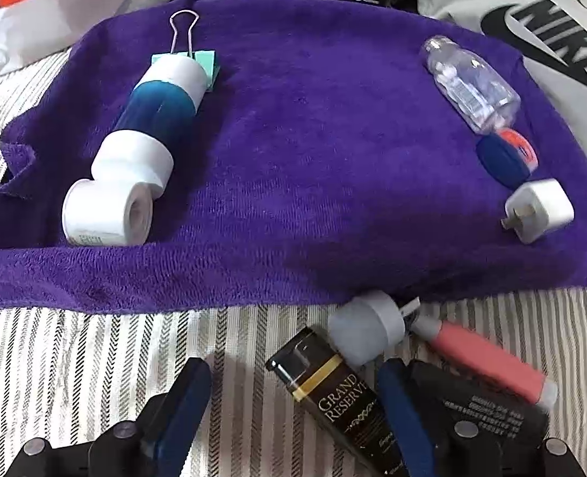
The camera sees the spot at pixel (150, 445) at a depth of 0.062 meters.
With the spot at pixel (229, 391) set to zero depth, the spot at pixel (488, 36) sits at 0.089 meters.
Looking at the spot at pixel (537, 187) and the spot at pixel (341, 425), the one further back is the spot at pixel (537, 187).
